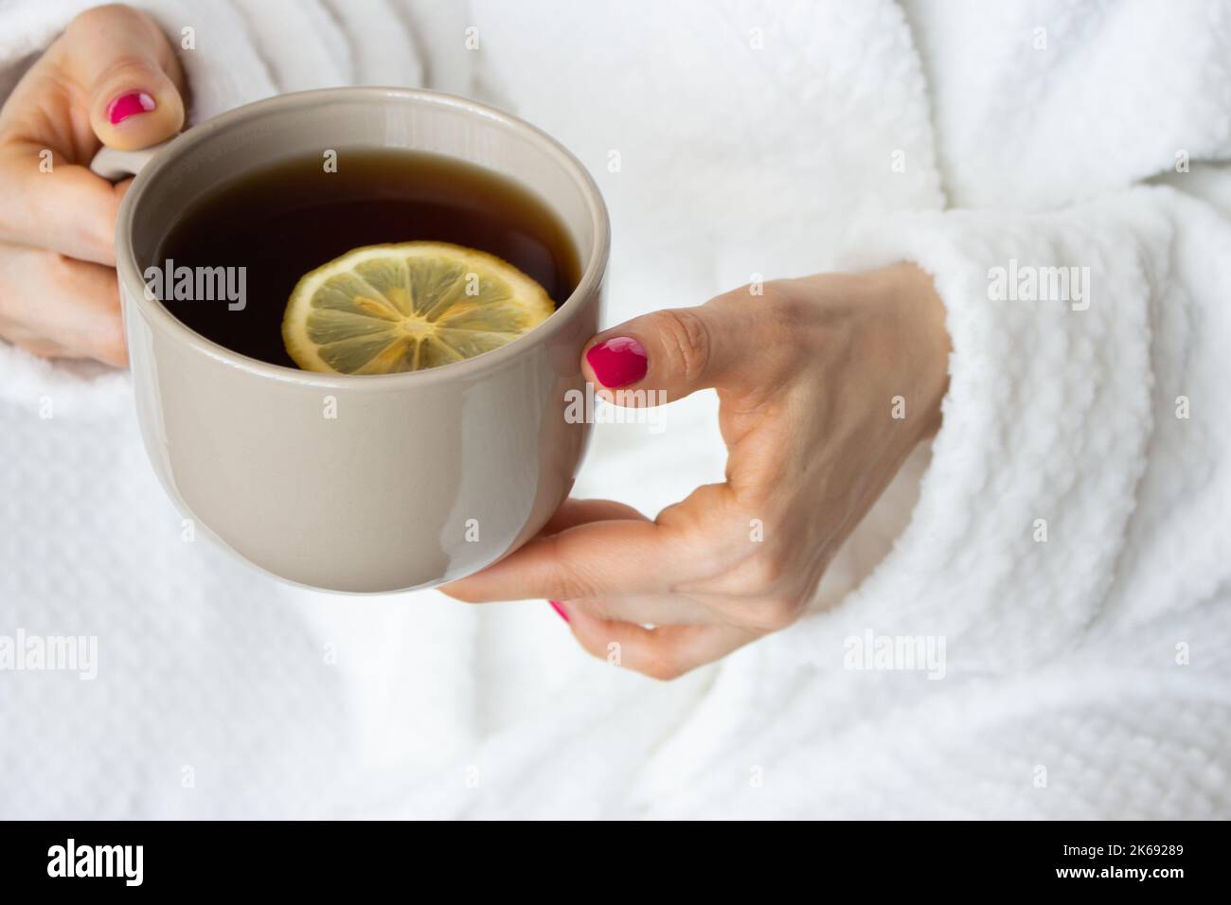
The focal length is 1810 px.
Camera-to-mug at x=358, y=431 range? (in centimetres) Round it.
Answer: 35
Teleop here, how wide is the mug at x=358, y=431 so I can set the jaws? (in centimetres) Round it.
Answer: 11
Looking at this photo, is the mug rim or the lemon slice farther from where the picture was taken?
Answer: lemon slice
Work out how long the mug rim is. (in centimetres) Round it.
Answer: 10
